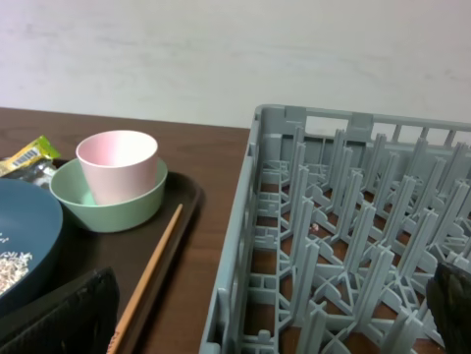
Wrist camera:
Q1. With respect to the cup, does a leftward slide of the gripper in the camera image move it toward it or away from it?
[a] away from it
[b] toward it
A1. b

Q2. If I push the cup from its right side, will it move toward the centre or away from the centre of the photo?
[a] away from the centre
[b] toward the centre
A2. a

